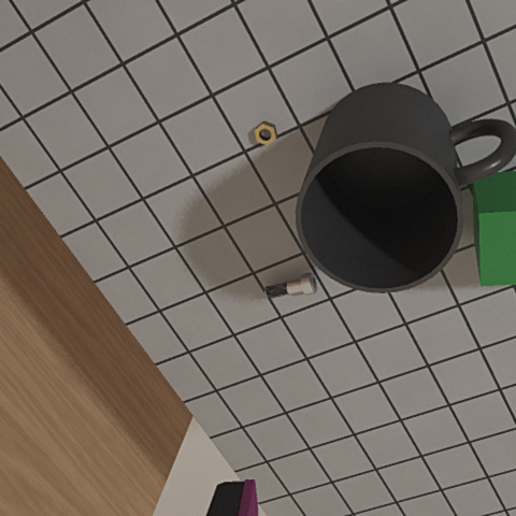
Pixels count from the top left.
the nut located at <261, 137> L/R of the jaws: Left
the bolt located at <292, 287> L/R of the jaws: Left
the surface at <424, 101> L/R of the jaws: Right
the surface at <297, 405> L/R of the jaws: Left
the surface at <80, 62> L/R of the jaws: Left
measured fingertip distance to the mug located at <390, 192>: 0.35 m
